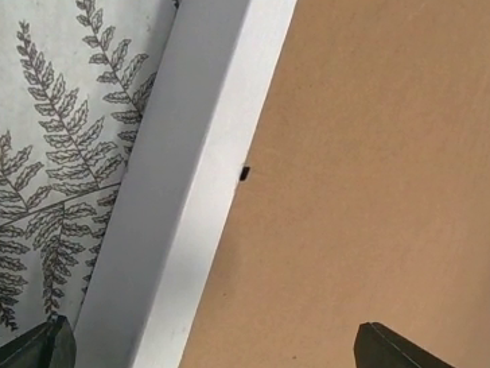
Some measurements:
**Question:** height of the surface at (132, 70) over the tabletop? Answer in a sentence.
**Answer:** It's 0.0 cm up.

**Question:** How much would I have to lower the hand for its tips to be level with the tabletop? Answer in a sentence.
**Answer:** I'd estimate 3.6 cm.

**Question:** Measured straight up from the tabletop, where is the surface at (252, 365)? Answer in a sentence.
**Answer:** Its height is 2.5 cm.

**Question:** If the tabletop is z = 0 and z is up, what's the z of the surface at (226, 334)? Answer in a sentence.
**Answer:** Its height is 2.4 cm.

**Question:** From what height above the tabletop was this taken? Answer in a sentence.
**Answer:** The camera is at 12.7 cm.

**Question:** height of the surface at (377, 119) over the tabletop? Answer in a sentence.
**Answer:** Its height is 2.6 cm.

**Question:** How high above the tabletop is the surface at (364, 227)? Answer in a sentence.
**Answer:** Its height is 2.6 cm.

